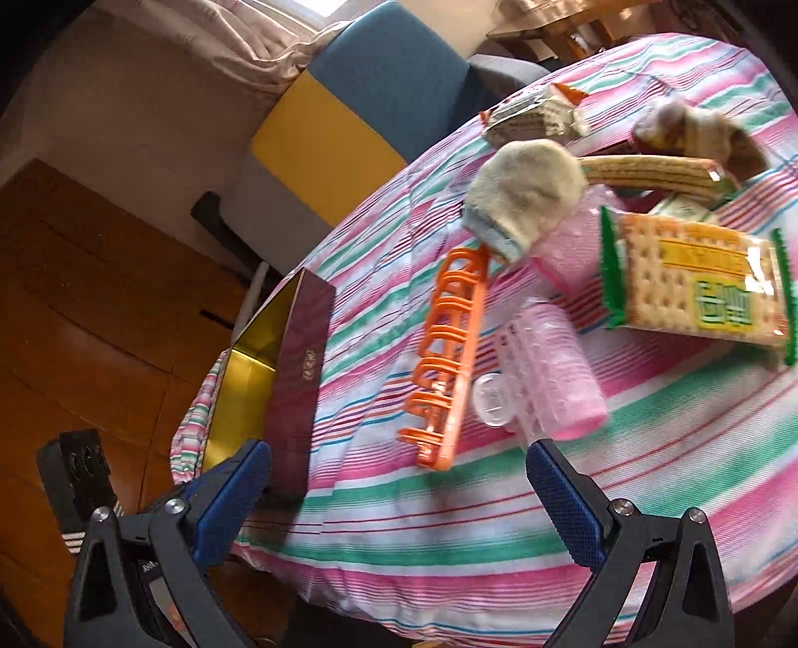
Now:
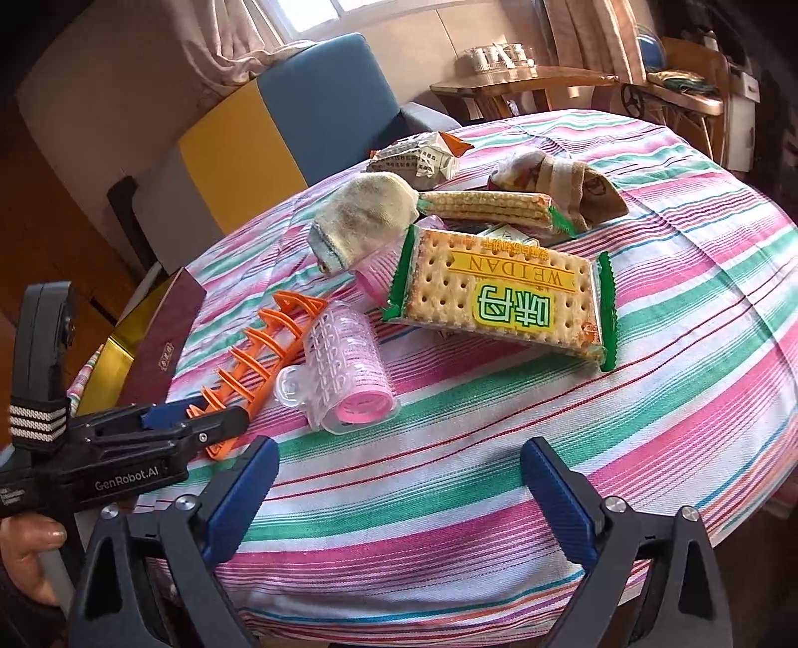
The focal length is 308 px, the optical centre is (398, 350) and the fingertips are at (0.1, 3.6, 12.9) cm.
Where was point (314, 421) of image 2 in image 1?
[525, 436]
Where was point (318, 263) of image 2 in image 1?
[478, 248]
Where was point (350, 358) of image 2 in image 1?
[568, 373]
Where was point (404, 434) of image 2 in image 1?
[619, 444]
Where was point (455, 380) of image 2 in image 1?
[660, 379]
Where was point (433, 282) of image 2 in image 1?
[652, 280]
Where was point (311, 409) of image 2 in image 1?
[520, 425]
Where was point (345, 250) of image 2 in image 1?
[522, 235]
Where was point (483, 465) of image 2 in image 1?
[697, 474]
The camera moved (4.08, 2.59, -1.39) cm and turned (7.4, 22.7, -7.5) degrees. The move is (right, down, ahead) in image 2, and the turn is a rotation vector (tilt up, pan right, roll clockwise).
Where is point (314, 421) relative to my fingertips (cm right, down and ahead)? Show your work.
In image 1: (525, 436)
Lens distortion: too large to triangulate
Depth: about 13.8 cm
Right of the camera: about -3.9 cm
Down from the camera: about 3.4 cm
Offset = (right, down, depth) - fingertips = (-3.9, 3.4, 13.8) - (0.1, 3.6, 12.9) = (-4.0, -0.2, 0.9) cm
Between the fingers? maybe
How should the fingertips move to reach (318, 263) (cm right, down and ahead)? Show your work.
In image 1: (478, 248)
Lens distortion: too large to triangulate
Depth: about 18.3 cm
Right of the camera: about -5.0 cm
Down from the camera: about -5.4 cm
Offset = (right, down, depth) - fingertips = (-5.0, -5.4, 18.3) - (0.1, 3.6, 12.9) = (-5.1, -9.0, 5.4) cm
Between the fingers? no
